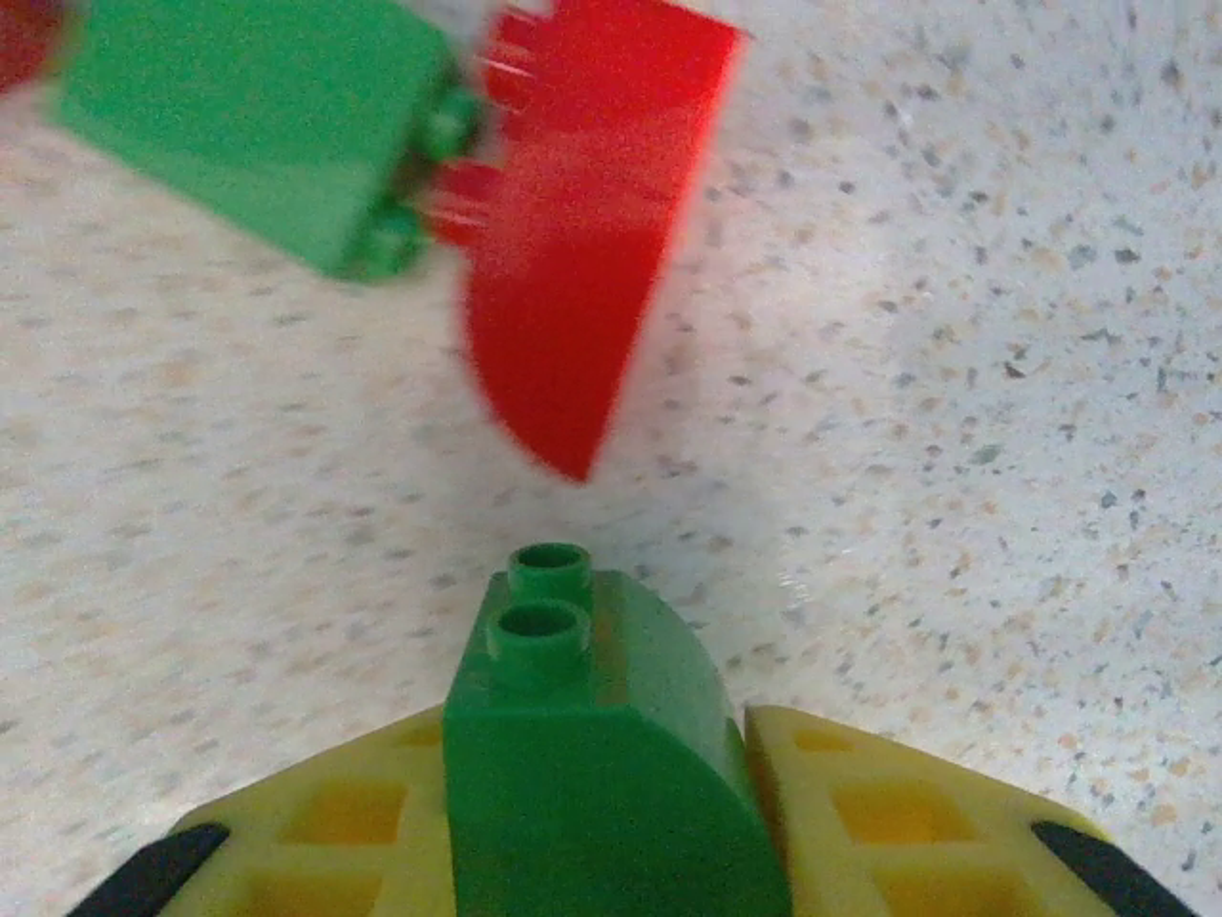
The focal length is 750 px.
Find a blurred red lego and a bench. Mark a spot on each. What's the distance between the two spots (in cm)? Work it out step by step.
Blurred red lego: pixel (573, 249), depth ≈ 7.5 cm
Bench: pixel (993, 383), depth ≈ 10.9 cm
Offset across the image ≈ 6.1 cm
Depth offset = 10.9 − 7.5 = 3.4 cm
Distance = √(offset across the image² + depth offset²) = √(6.1² + 3.4²) = 7.0 cm
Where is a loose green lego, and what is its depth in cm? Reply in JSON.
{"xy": [268, 115], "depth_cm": 8.6}
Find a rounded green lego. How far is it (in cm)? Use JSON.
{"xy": [592, 747], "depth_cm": 6.1}
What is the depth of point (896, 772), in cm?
7.1
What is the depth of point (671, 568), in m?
0.11
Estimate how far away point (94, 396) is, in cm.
10.6
